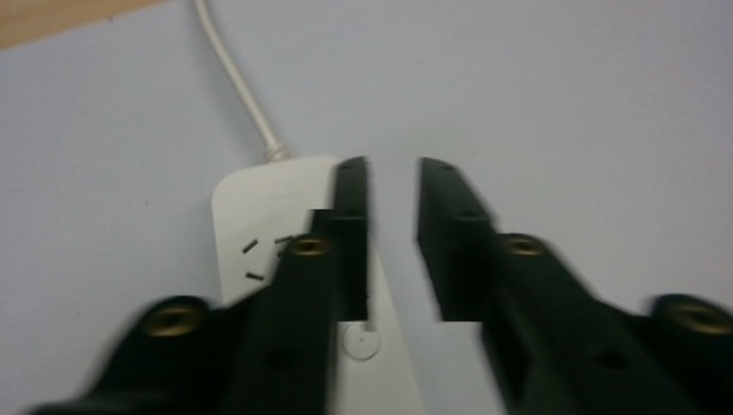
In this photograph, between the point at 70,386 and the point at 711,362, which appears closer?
the point at 711,362

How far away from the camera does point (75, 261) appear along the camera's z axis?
181 millimetres

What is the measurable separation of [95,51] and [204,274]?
0.171 meters

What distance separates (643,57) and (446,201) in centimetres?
29.3

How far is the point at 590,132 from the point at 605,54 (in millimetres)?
81

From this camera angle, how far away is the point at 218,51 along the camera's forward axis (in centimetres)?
24.7

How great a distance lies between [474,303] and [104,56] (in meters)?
0.270

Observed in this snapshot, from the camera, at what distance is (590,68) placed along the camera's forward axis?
27.1 cm

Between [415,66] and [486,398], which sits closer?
[486,398]

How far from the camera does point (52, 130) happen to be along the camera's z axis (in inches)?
8.28

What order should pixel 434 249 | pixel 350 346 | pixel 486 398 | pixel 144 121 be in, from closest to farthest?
pixel 434 249
pixel 350 346
pixel 486 398
pixel 144 121

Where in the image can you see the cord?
(234,78)

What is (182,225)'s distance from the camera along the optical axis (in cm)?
19.2

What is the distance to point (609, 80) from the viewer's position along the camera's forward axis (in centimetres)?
26.8

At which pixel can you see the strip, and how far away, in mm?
[267,215], 166 mm

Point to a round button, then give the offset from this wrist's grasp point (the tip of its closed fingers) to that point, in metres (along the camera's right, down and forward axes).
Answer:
[360, 343], offset (-0.012, 0.051, 0.036)

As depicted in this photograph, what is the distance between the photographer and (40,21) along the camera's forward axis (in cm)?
24.6

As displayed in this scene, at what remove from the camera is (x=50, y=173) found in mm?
199

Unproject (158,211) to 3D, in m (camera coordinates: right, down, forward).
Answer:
(-0.108, 0.002, 0.194)

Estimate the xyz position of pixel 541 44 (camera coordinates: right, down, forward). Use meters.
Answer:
(0.131, -0.123, 0.279)
